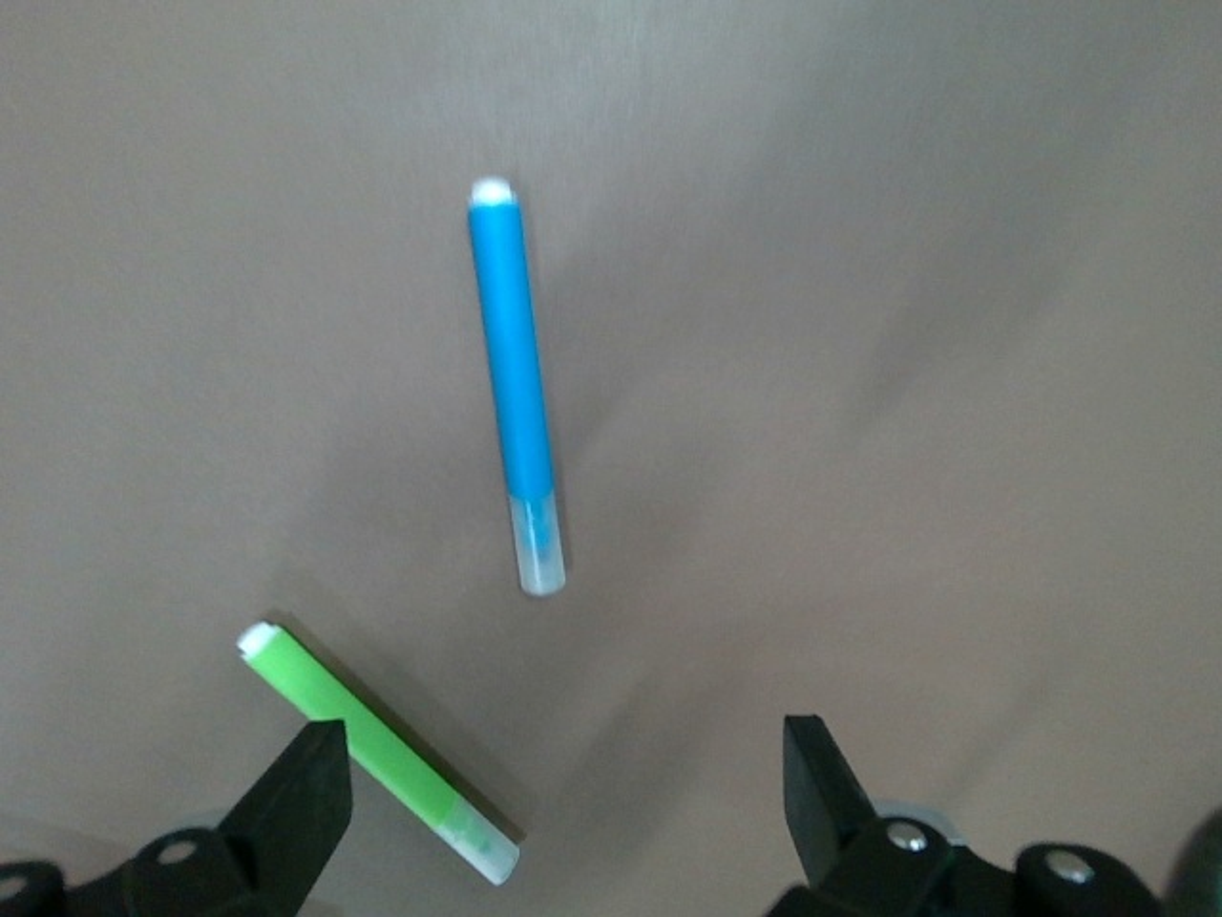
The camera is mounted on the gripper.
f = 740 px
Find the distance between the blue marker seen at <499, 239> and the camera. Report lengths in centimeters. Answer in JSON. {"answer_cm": 21.5}
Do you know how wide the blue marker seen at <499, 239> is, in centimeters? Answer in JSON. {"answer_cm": 1.5}
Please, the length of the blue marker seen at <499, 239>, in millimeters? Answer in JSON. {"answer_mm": 132}
